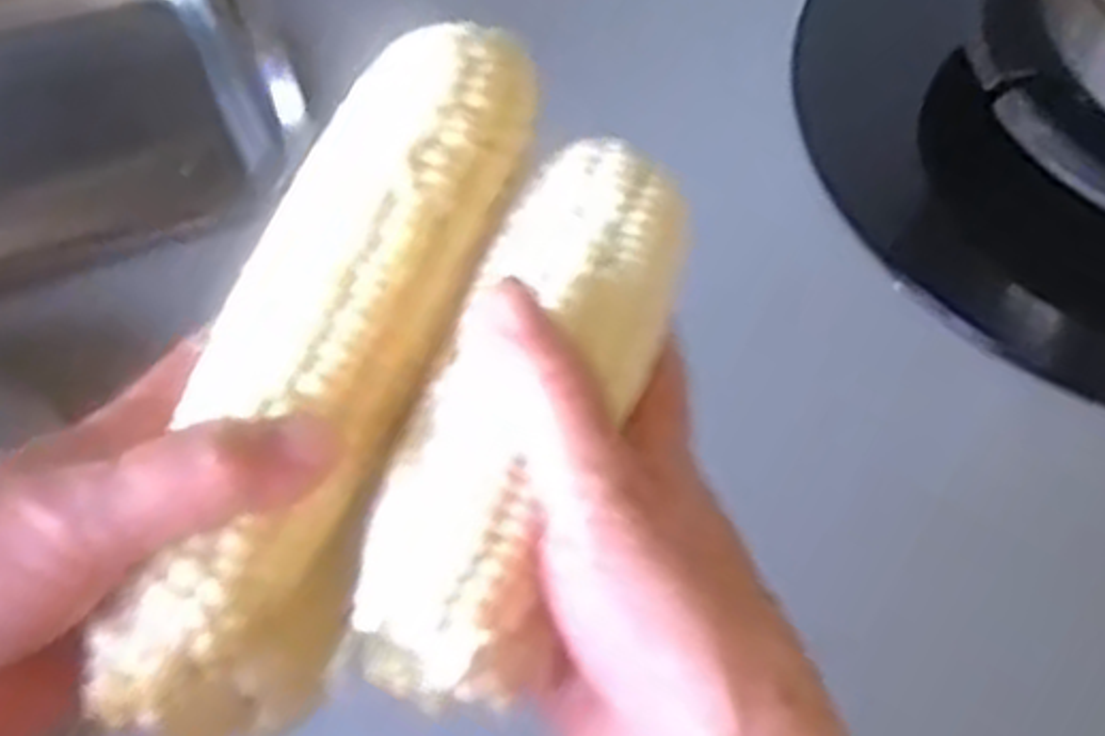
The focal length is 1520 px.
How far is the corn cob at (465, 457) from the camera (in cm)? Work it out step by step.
Opposite edges: (622, 139), (416, 704)
Real span ≈ 14.0 cm
Span in pixels = √((622 − 416)² + (704 − 139)²) = 601 px
Depth = focal length × real span ÷ span in pixels = 1520 × 14.0 ÷ 601 = 35.4 cm
